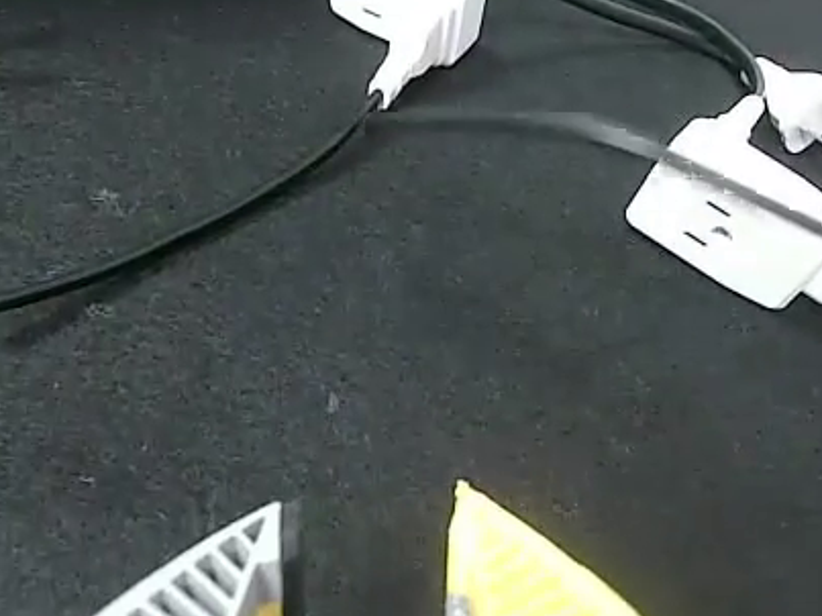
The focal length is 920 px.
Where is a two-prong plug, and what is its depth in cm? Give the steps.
Pixel: (804, 98)
Edge pixels: (803, 151), (819, 73)
Size in pixels = √((819 - 803)² + (151 - 73)²) = 80 px
Physical size ≈ 2.4 cm
Depth = focal length × physical size / size in pixels = 920 × 2.4 / 80 = 27.6 cm
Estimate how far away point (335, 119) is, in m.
0.273
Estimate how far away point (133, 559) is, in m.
0.184
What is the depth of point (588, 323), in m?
0.237
